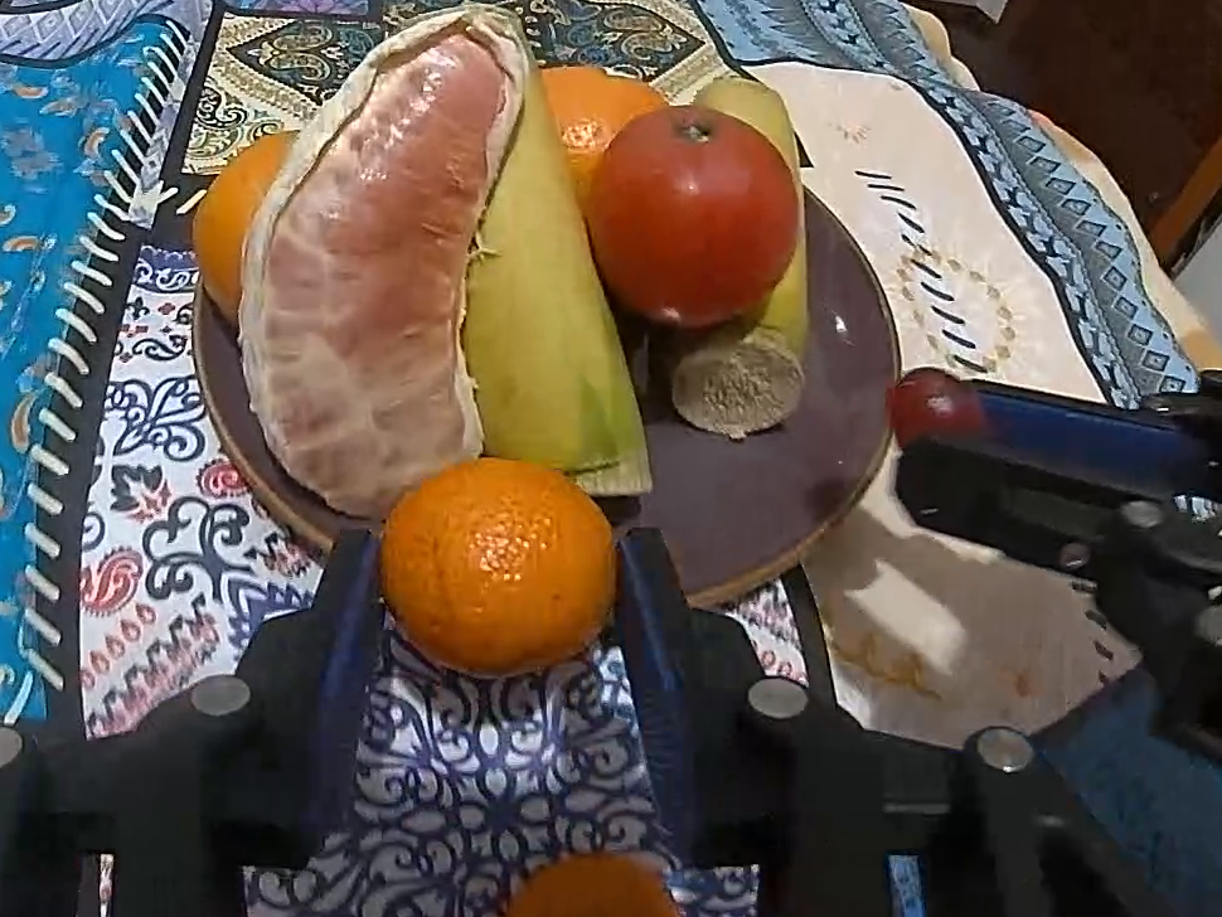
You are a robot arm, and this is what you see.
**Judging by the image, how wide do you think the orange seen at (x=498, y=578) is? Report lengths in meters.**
The orange seen at (x=498, y=578) measures 0.035 m across.

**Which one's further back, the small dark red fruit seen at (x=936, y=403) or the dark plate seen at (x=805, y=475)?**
In this photo, of the small dark red fruit seen at (x=936, y=403) and the dark plate seen at (x=805, y=475), the more distant one is the dark plate.

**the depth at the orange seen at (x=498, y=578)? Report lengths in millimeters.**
The orange seen at (x=498, y=578) appears at a camera distance of 104 mm.

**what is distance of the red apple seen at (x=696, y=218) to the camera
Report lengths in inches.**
The depth of the red apple seen at (x=696, y=218) is 5.9 in.

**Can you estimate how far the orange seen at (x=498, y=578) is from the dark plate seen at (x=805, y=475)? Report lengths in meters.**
The Euclidean distance from the dark plate seen at (x=805, y=475) to the orange seen at (x=498, y=578) measures 0.105 m.

